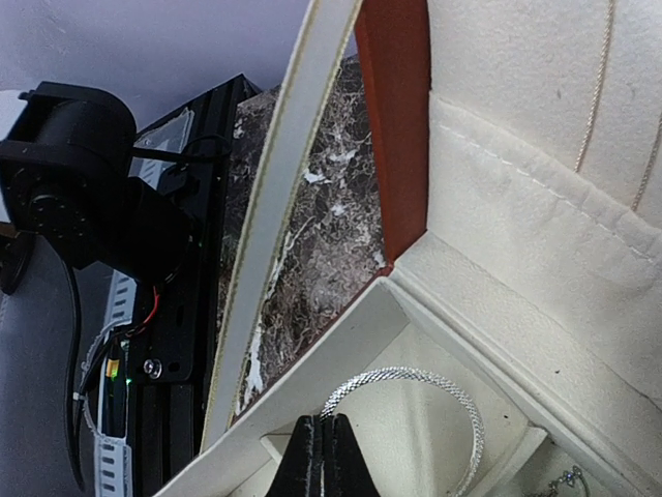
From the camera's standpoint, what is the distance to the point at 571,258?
71 millimetres

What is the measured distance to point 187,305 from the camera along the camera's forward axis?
0.735ft

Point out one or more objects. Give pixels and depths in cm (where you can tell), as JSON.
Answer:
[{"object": "silver mesh bracelet hoop", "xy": [409, 375]}, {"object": "reddish-brown box", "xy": [399, 124], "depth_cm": 8.2}]

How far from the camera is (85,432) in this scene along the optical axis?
222mm

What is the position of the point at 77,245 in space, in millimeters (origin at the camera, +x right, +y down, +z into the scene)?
(-137, -2, 167)

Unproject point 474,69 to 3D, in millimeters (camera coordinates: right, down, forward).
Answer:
(33, -39, 65)

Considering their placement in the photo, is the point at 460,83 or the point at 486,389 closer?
the point at 460,83

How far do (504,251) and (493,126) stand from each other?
3.8 cm

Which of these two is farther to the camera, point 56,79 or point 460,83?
point 56,79

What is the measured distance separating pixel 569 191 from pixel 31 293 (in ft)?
1.782

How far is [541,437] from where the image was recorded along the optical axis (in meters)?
0.093

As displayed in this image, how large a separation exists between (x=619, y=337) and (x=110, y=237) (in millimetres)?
231

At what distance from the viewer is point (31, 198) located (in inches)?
5.25

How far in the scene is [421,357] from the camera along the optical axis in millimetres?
154

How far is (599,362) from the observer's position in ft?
0.259

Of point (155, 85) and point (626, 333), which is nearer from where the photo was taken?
point (626, 333)

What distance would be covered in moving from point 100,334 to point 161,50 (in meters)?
0.293

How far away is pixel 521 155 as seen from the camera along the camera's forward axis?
68 mm
